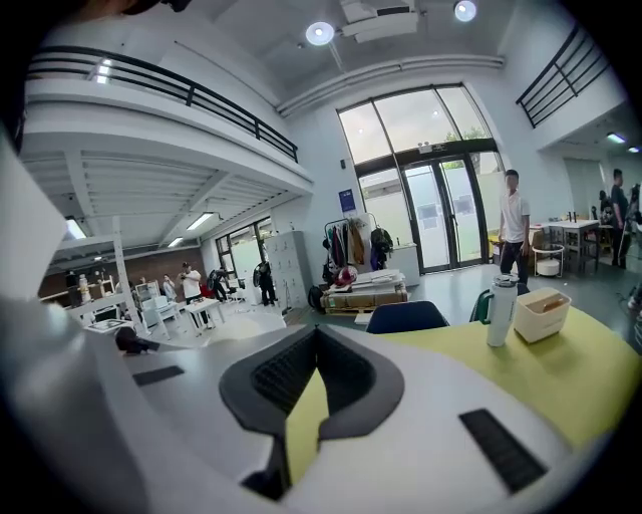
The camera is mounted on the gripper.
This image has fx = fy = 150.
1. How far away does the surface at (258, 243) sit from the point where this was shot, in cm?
Estimated at 470.0 centimeters.
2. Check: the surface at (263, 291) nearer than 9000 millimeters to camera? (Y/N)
Y
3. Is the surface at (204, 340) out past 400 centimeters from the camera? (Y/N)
N
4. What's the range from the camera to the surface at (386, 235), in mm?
Approximately 2646 millimeters.
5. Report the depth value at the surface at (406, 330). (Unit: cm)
Approximately 60.5 centimeters.
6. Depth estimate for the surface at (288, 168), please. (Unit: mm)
Roughly 2571 millimeters from the viewpoint.
